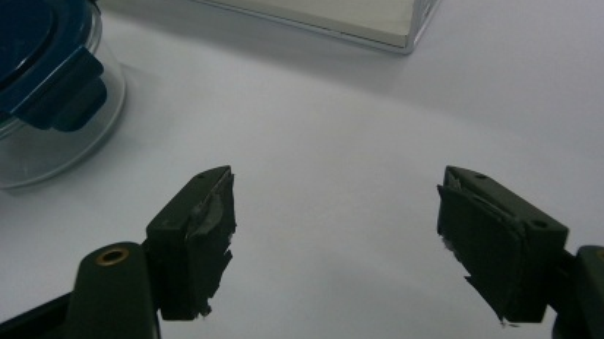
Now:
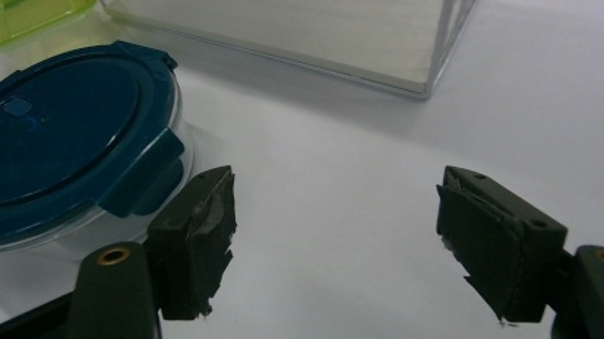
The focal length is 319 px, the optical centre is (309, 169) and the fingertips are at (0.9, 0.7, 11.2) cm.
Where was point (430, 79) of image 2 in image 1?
[412, 32]
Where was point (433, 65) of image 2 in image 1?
[415, 16]
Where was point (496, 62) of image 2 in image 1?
[483, 14]
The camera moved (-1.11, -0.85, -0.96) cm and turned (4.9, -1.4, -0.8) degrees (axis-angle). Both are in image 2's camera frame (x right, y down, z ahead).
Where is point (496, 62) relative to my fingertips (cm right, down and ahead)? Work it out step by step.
Match in image 1: (483, 14)
Lens distortion: small
Without the rotation = (483, 14) rotated by (-4.9, 1.4, 0.8) degrees = (489, 47)
Disparity in y = 47 - 62 = -15 px
Pixels from centre = 47 - 169 = -122 px
Depth = (focal length * move down - pixels from centre * move ahead) / disparity = (319 * (-0.85) - (-122) * (-0.96)) / (-15) = (-271.15 - 117.12) / (-15) = -388.27 / (-15) = 25.9 cm
Right of the camera ≈ 15.3 cm
Down from the camera ≈ -8.8 cm
From the fingertips = (right, down, depth) - fingertips = (15.3, -8.8, 25.9) - (0.9, 0.7, 11.2) = (14.4, -9.5, 14.7) cm
Would closing now pinch that exact spot? no
